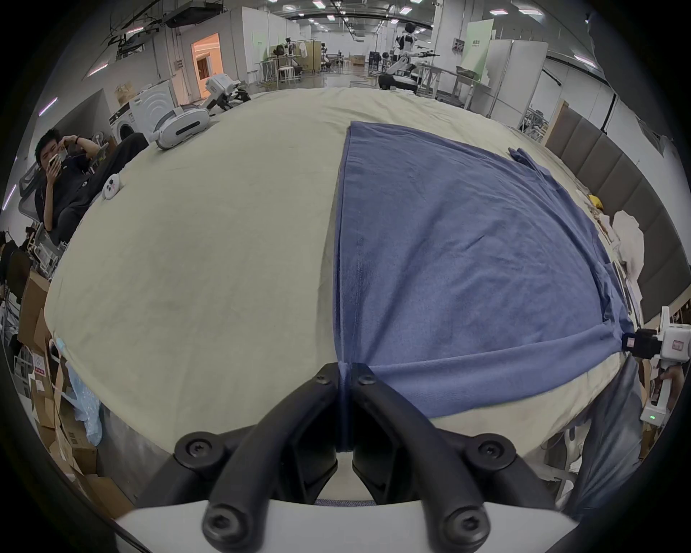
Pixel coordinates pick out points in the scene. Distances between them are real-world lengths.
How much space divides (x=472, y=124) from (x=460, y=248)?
666mm

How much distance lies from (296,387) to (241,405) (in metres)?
0.043

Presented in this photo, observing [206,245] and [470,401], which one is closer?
[470,401]

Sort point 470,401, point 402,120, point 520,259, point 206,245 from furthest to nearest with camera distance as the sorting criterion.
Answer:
point 402,120, point 520,259, point 206,245, point 470,401

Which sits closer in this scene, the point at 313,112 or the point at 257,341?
the point at 257,341

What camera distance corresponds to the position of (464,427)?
12.3cm

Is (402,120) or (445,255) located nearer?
(445,255)

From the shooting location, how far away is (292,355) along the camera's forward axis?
0.132 m

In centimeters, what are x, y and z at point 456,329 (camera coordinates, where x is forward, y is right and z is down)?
(15.8, 9.7, 4.6)

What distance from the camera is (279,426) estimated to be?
6.0 cm

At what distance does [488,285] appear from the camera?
7.04 inches

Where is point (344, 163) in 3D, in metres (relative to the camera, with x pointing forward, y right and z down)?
(0.247, -0.002, -0.152)

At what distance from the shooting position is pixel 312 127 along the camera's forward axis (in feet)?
1.076

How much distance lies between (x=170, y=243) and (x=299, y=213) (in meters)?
0.161

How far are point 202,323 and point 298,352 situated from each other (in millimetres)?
86

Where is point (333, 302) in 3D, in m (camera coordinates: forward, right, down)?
(0.155, -0.009, 0.020)

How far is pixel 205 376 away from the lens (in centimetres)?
11.8

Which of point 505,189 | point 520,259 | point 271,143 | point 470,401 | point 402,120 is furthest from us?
point 402,120

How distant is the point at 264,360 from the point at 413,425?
0.107 m

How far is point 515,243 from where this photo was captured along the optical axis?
0.685 ft

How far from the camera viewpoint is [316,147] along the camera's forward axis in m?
0.276

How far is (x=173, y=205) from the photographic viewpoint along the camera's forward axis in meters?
0.213

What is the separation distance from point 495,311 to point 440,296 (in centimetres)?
6.7
